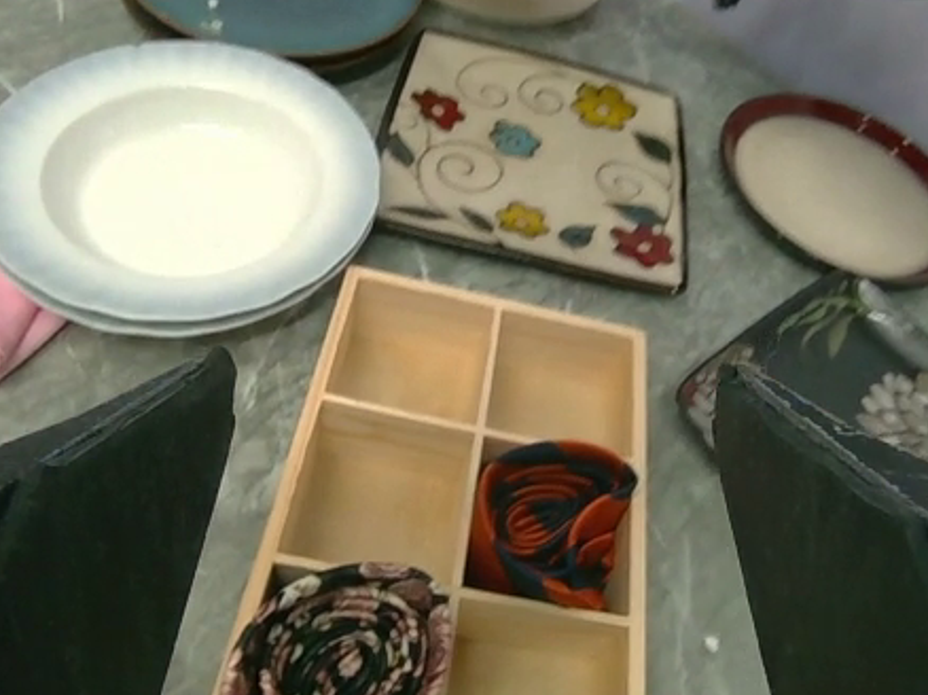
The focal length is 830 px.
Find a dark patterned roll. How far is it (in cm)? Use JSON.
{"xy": [335, 674], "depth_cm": 31.7}
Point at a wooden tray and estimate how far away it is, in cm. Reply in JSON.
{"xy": [439, 378], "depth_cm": 45.2}
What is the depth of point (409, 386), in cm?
44.7
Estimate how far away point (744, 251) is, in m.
0.579
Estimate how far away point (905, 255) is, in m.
0.602
